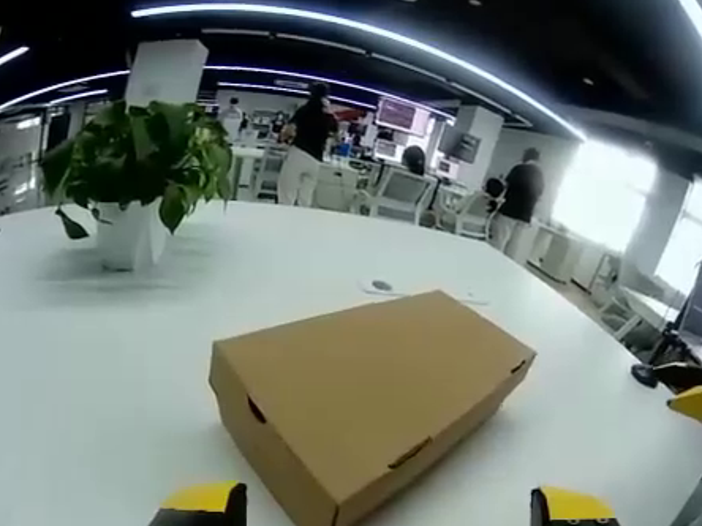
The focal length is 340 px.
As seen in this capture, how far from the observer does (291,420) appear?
181mm

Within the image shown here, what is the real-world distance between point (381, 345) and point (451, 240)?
949 millimetres

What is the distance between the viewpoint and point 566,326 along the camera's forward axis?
68.5 cm

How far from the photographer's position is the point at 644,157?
303.0cm

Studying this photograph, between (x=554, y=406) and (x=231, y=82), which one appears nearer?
(x=554, y=406)

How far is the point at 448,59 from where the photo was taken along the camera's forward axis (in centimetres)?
354.2

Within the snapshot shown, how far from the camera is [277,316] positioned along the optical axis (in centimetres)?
46.1

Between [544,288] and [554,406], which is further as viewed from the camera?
[544,288]

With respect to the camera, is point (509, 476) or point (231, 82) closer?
point (509, 476)

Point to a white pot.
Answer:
(128, 237)

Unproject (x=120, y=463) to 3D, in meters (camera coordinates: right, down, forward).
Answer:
(-0.204, 0.151, 0.193)

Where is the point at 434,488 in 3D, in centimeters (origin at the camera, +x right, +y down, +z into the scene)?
(7.1, 19.7, 23.7)

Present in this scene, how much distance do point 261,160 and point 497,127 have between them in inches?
164.69

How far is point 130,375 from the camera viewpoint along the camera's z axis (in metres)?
0.290

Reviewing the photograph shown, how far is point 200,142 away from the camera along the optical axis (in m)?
0.513

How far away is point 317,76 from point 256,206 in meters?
5.498

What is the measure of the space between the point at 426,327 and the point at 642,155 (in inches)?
194.34

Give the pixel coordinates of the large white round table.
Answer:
(13, 383)

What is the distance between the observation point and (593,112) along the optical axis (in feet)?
10.678
